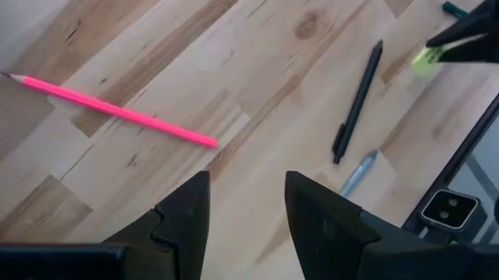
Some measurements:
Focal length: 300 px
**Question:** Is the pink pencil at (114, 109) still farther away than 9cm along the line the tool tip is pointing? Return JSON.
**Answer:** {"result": true}

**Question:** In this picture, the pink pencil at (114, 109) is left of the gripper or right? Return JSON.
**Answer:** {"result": "left"}

